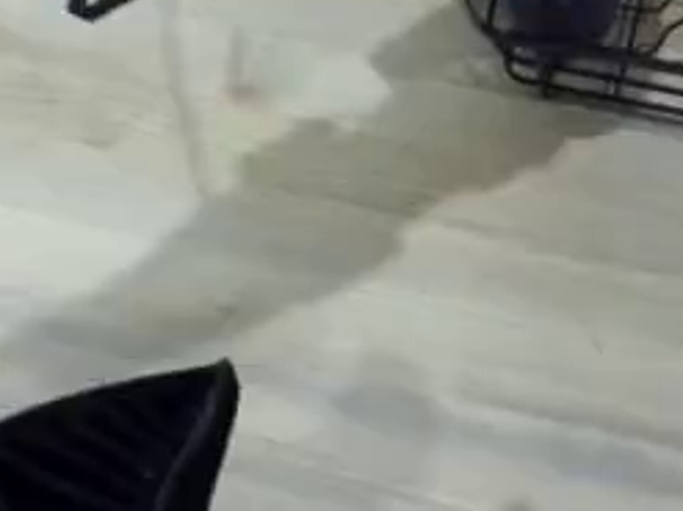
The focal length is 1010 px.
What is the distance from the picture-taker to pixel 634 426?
515mm

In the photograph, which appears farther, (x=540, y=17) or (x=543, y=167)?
(x=543, y=167)

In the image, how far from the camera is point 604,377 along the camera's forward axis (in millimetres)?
524

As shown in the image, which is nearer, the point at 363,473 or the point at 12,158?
the point at 363,473

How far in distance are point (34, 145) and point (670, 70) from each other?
1.207 ft

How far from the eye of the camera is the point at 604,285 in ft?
1.762

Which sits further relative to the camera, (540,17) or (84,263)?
(84,263)

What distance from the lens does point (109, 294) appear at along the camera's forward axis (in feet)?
1.928

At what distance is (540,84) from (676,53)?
0.079 m

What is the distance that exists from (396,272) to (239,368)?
0.101m

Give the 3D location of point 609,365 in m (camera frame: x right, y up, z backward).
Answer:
(0.143, -0.059, -0.525)

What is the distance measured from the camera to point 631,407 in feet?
1.697

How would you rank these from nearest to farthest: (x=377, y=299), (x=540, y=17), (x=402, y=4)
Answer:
(x=540, y=17) → (x=377, y=299) → (x=402, y=4)

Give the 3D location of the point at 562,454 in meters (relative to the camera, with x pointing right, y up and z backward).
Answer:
(0.116, -0.104, -0.518)

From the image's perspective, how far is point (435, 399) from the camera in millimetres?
538

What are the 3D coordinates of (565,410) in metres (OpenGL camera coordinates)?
(0.118, -0.082, -0.523)

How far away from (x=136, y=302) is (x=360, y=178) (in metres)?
0.144

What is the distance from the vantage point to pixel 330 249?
571 mm

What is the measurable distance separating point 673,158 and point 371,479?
0.241m

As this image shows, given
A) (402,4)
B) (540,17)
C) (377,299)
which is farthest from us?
(402,4)

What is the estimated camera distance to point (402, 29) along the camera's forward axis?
0.599 m

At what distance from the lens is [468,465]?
0.526 meters

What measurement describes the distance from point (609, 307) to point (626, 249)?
0.111 ft
